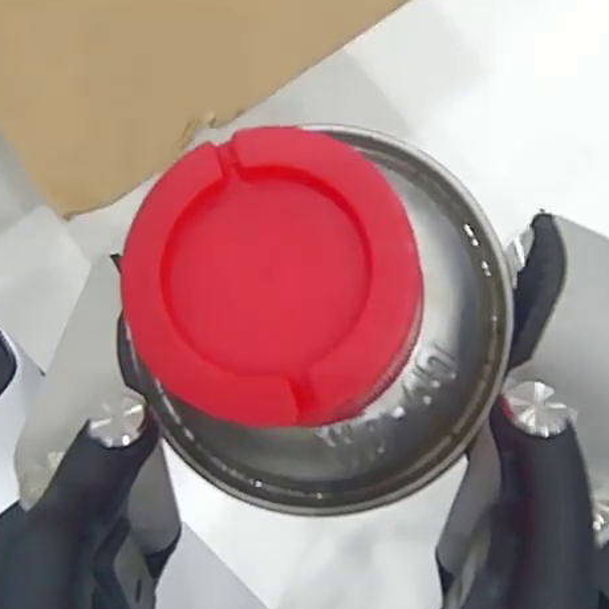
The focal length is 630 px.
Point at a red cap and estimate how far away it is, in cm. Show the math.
Location: (272, 275)
Edges: (122, 276), (421, 276)
Size in pixels = 421 − 122 = 299 px
Real size ≈ 4.0 cm
Distance from the camera = focal length × real size / size in pixels = 630 × 4.0 / 299 = 8.4 cm
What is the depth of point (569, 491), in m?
0.07
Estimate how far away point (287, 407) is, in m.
0.08
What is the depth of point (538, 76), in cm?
44.6
